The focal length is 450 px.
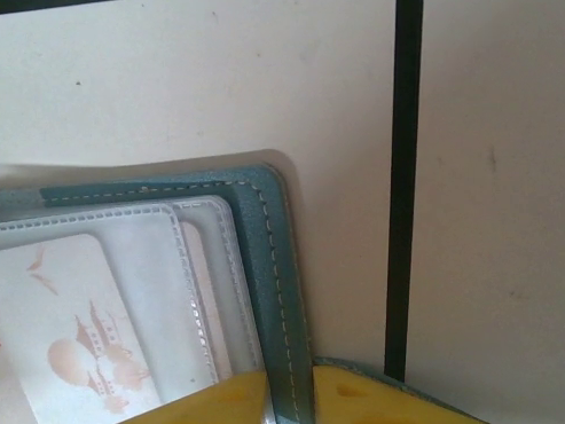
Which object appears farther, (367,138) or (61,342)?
(61,342)

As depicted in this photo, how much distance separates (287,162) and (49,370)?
3.08 inches

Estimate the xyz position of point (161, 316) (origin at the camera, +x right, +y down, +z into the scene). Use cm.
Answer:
(-2.6, 2.2, 9.5)

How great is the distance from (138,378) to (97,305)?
2.0cm

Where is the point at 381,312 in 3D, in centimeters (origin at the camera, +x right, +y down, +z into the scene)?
(1.8, 1.9, 8.4)

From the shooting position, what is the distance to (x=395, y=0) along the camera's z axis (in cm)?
6.7

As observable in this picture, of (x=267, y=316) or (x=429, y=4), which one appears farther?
(x=267, y=316)

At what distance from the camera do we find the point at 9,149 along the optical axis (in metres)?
0.10

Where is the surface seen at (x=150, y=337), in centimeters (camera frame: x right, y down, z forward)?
(-2.9, 2.7, 9.7)

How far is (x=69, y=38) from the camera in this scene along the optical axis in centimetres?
9.0

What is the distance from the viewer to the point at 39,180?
10.5cm

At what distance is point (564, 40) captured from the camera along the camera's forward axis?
61 millimetres

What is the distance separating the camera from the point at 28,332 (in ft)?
0.34

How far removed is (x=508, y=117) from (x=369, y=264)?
0.03 metres

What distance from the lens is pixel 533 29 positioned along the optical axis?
6.2 cm

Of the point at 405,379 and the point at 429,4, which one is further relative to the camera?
the point at 405,379

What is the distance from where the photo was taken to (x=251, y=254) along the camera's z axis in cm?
8.7

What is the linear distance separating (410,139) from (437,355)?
0.132 feet

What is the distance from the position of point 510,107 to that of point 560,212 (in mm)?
18

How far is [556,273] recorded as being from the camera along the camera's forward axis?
0.232ft

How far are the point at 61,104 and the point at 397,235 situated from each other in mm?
74
